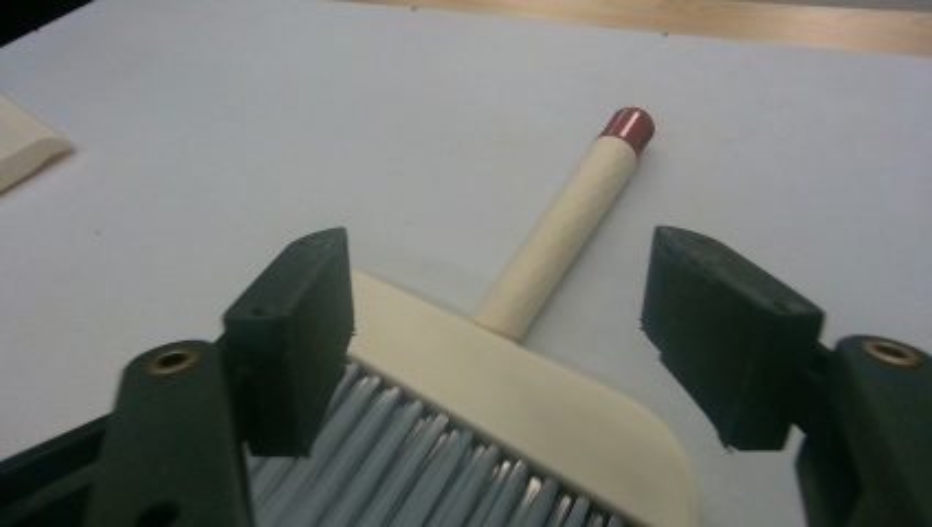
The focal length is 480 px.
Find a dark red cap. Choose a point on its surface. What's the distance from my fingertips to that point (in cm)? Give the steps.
Where the fingertips would meet: at (503, 291), depth ≈ 11.2 cm
Dark red cap: at (629, 126), depth ≈ 23.1 cm
Forward = object depth - fingertip depth = 23.1 - 11.2 = 11.9 cm
Right of the fingertips ≈ 7.1 cm
Down from the fingertips ≈ -7.3 cm
Distance = √(forward² + right² + down²) = √(11.9² + 7.1² + (-7.3)²) = 15.7 cm
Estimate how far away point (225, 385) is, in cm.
6.3
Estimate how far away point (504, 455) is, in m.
0.158
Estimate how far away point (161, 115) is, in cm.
34.3
